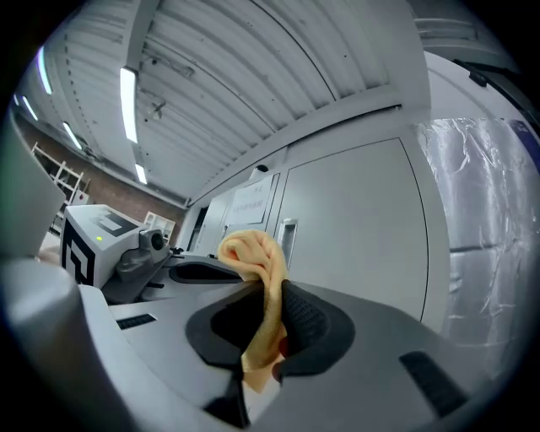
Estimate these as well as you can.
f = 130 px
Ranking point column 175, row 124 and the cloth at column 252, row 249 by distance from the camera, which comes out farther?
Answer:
Point column 175, row 124.
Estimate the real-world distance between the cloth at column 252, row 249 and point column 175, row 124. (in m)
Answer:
Approximately 2.287 m.
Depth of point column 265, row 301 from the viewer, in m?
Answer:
Approximately 0.096 m.
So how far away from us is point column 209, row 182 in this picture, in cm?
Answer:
Approximately 287.7 cm.
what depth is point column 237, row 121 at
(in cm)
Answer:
Approximately 126.7 cm.
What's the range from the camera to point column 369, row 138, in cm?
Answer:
Approximately 19.3 cm.
